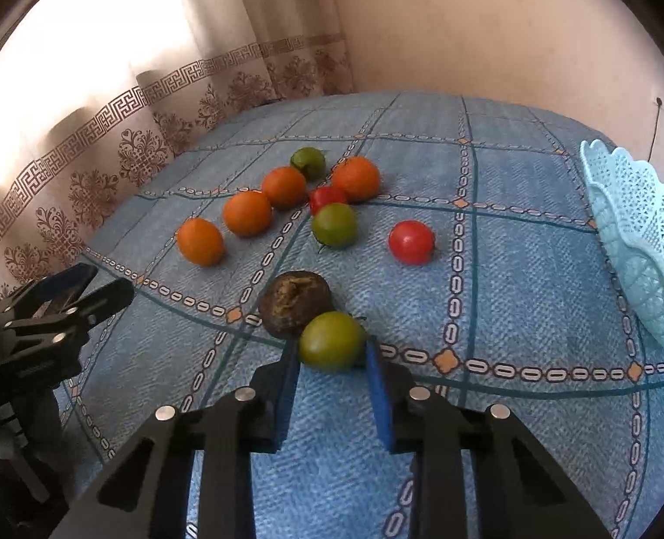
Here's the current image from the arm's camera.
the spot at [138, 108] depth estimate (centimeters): 32.8
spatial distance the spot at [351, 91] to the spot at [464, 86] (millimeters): 502
